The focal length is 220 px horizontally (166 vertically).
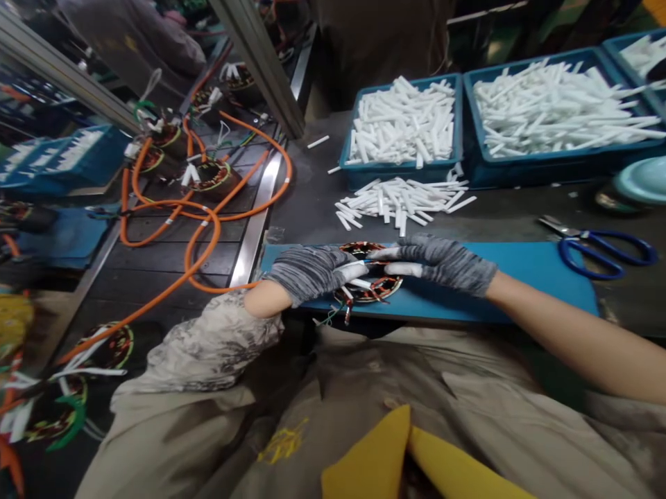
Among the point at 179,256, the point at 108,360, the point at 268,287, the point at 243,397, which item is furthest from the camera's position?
the point at 179,256

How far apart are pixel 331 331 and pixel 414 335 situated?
7.07 inches

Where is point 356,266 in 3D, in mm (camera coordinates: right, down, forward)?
(30, 30, 285)

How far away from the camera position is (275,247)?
0.443 m

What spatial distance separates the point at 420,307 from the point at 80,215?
108.3 cm

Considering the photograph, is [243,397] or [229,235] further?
[229,235]

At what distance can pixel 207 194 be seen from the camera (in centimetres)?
56.6

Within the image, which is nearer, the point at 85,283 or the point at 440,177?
the point at 440,177

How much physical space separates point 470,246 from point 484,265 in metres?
0.154

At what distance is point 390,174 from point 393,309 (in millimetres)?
304

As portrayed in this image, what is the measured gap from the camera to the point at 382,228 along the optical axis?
16.56 inches

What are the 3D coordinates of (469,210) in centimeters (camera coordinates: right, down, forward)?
(24.4, -9.3, 40.7)

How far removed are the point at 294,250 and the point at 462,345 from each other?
0.383 meters

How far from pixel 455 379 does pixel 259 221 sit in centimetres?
48.8

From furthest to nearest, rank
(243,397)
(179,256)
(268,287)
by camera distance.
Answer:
1. (179,256)
2. (243,397)
3. (268,287)

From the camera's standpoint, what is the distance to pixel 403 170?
1.225ft

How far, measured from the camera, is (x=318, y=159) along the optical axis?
552 mm

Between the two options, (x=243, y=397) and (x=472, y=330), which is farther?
(x=472, y=330)

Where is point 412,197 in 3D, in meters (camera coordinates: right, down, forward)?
(0.142, -0.123, 0.402)

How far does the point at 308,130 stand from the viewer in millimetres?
599

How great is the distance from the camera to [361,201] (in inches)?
16.81

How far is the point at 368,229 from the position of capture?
16.89 inches

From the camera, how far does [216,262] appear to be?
19.07 inches
